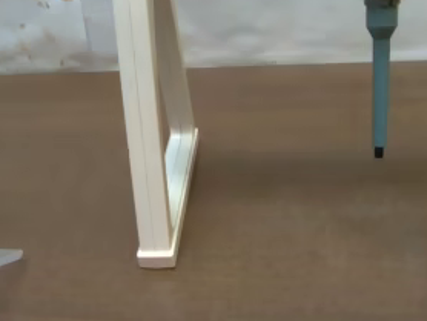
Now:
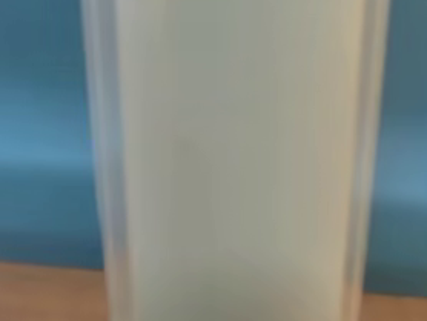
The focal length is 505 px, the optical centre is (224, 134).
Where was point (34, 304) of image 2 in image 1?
[222, 113]
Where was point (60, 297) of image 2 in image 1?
[237, 109]
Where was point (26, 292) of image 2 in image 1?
[216, 109]
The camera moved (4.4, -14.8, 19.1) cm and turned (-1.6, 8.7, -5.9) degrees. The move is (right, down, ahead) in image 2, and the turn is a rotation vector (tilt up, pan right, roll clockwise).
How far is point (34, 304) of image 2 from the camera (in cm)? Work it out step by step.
Match in image 1: (222, 113)
Lens distortion: small
With the camera's turn undone = (222, 113) rotated by (1.6, -8.7, 5.9) degrees = (148, 94)
Disparity in y = 94 - 304 = -210 px
Pixels from centre = 94 - 134 = -40 px
Depth = (focal length · move down - pixels from centre · move ahead) / disparity = (505 · (-14.8) - (-40) · 19.1) / (-210) = (-7474 - (-764)) / (-210) = -6710 / (-210) = 32.0 cm
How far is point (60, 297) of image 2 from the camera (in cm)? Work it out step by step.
Match in image 1: (237, 109)
Lens distortion: small
With the camera's turn undone = (237, 109) rotated by (1.6, -8.7, 5.9) degrees = (163, 92)
Disparity in y = 92 - 297 = -205 px
Pixels from centre = 92 - 134 = -42 px
Depth = (focal length · move down - pixels from centre · move ahead) / disparity = (505 · (-14.8) - (-42) · 19.1) / (-205) = (-7474 - (-802.2)) / (-205) = -6671.8 / (-205) = 32.5 cm
